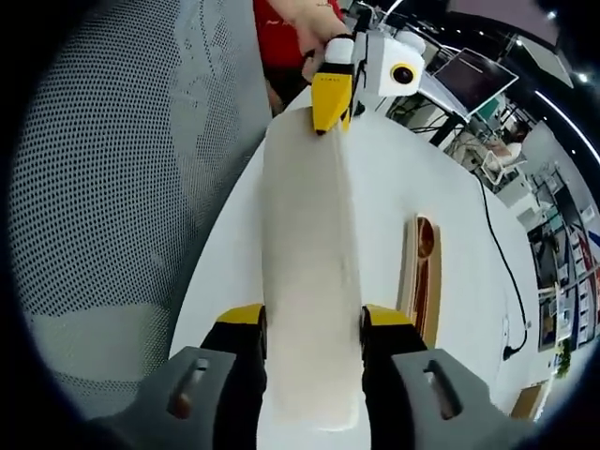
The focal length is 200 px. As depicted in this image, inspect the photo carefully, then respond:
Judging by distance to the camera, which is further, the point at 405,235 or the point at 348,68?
the point at 405,235

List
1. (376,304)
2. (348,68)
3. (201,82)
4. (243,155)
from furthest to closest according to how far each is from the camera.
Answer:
1. (243,155)
2. (376,304)
3. (201,82)
4. (348,68)

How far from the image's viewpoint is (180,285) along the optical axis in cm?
17.2

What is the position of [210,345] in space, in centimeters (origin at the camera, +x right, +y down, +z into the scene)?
(-4.1, 5.3, 6.3)

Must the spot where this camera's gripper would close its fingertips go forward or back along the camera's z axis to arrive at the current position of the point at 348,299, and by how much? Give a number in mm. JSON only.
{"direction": "back", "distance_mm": 32}

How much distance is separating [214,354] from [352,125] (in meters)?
0.403

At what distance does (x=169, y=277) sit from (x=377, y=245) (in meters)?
0.238

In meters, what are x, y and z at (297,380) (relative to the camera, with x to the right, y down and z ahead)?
(-0.007, 0.093, 0.087)

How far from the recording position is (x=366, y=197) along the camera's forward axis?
0.874 ft

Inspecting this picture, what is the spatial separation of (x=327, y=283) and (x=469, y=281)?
0.318 m

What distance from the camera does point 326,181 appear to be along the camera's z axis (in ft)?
0.369

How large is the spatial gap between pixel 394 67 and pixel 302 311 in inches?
8.99

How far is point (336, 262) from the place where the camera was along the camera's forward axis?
3.94 inches

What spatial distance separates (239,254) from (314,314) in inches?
4.46

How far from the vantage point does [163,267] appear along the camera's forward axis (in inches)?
5.88

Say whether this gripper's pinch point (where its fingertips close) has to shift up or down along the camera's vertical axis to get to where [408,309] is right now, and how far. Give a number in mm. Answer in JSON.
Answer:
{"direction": "down", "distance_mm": 43}

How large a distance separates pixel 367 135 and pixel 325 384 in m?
0.389

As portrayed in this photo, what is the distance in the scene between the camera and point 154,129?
0.356 feet

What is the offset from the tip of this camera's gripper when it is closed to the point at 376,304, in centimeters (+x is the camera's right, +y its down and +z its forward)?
(6.2, 3.7, 6.6)

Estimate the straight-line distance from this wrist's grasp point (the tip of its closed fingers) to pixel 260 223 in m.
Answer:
0.113

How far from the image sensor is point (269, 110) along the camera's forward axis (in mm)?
281

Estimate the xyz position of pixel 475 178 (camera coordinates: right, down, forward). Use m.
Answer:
(0.551, -0.137, 0.475)

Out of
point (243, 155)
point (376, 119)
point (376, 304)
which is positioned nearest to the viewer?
point (376, 304)

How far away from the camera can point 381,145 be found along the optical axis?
0.349m

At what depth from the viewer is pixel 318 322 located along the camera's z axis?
9.4cm

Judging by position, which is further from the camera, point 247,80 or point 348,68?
point 247,80
